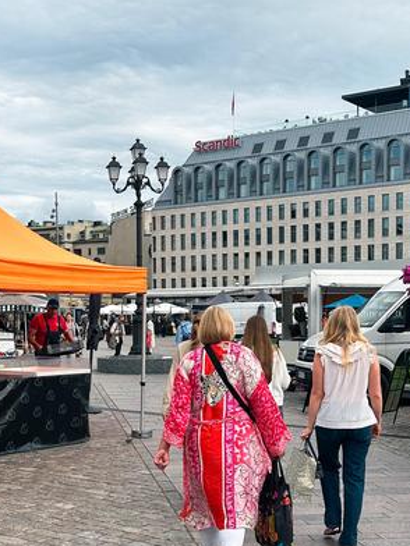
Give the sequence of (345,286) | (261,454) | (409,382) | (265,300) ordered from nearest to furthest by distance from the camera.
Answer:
(261,454), (409,382), (345,286), (265,300)

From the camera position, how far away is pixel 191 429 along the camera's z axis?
5.44 metres

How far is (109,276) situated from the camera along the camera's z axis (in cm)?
1125

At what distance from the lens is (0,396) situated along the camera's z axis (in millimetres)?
10780

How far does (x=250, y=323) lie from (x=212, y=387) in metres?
0.68

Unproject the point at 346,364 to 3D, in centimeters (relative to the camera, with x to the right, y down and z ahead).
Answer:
(98, 64, 646)

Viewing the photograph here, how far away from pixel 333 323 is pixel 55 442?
5.93 m

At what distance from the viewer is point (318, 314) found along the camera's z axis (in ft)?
78.9

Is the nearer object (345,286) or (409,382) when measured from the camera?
(409,382)

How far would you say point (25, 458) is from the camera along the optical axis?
34.6 feet

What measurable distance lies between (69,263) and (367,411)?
5.20 m

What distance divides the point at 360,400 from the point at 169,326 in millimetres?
73370

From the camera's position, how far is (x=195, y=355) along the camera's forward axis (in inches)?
216

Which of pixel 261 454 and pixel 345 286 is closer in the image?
pixel 261 454

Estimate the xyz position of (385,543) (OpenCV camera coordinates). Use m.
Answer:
(1.29, 1.94, 6.55)

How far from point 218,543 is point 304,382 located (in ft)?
48.1

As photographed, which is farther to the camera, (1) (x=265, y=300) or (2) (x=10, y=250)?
(1) (x=265, y=300)

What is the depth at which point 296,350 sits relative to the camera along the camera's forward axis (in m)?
23.1

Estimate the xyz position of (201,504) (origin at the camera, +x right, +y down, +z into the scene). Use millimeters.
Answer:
(-20, 1373, 5403)

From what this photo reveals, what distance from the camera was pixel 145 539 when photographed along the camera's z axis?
21.7 ft

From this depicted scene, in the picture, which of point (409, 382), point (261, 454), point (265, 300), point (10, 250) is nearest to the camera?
point (261, 454)

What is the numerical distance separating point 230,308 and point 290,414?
69.3 feet

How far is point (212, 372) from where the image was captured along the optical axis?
17.6 feet
